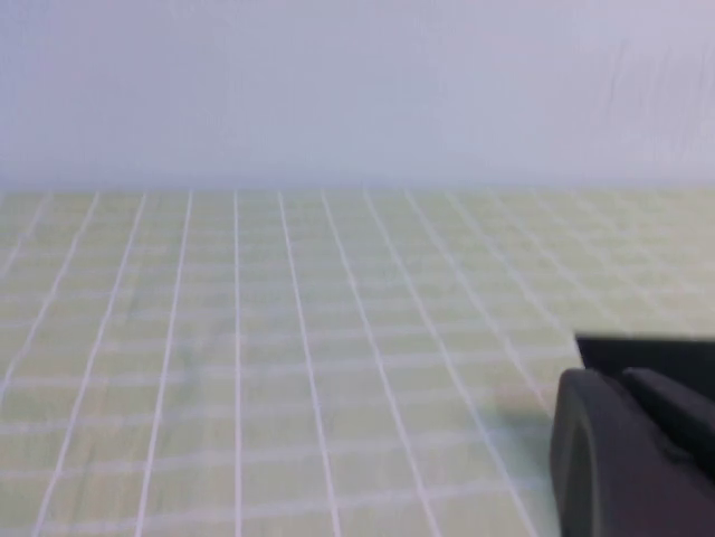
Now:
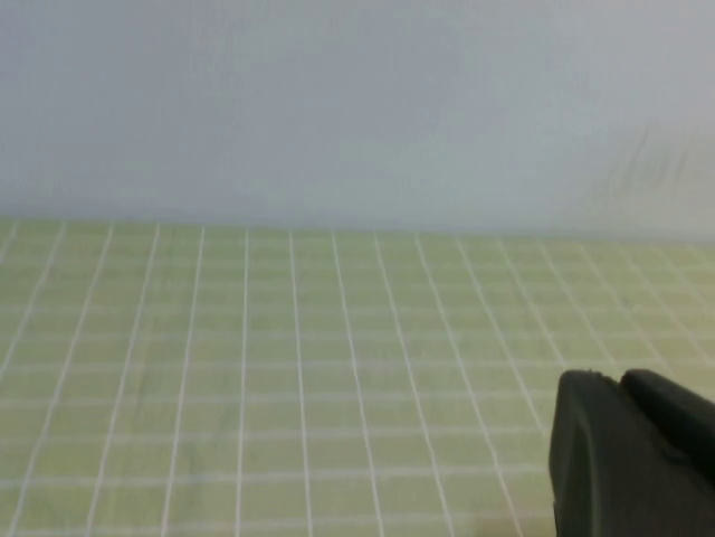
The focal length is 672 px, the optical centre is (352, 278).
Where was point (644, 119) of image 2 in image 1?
[614, 57]
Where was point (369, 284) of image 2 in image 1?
[362, 227]
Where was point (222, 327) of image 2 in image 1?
[214, 259]
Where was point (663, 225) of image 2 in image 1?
[648, 172]
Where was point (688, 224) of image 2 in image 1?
[673, 170]
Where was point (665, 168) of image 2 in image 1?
[642, 109]
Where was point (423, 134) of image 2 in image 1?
[404, 84]
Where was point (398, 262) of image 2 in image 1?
[389, 213]
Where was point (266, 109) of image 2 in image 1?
[248, 63]
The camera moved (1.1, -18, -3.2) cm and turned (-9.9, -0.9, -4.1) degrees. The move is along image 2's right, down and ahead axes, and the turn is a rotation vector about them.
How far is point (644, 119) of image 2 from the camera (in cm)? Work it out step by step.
In image 1: (614, 57)
Lens distortion: small
Without the rotation = (614, 57) rotated by (9.9, 0.9, 4.1) degrees = (667, -61)
Parallax in y = -61 - 119 = -180 px
Pixels from centre = -61 - 278 = -339 px
Depth = (focal length * move down - pixels from centre * move ahead) / parallax = (672 * (-18) - (-339) * (-3.2)) / (-180) = (-12096 - 1084.8) / (-180) = -13180.8 / (-180) = 73.2 cm
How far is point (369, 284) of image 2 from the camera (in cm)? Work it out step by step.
In image 1: (362, 227)
Lens distortion: small
Without the rotation = (362, 227) rotated by (9.9, 0.9, 4.1) degrees = (381, 109)
Parallax in y = 109 - 284 = -175 px
Pixels from centre = 109 - 278 = -169 px
Depth = (focal length * move down - pixels from centre * move ahead) / parallax = (672 * (-18) - (-169) * (-3.2)) / (-175) = (-12096 - 540.8) / (-175) = -12636.8 / (-175) = 72.2 cm
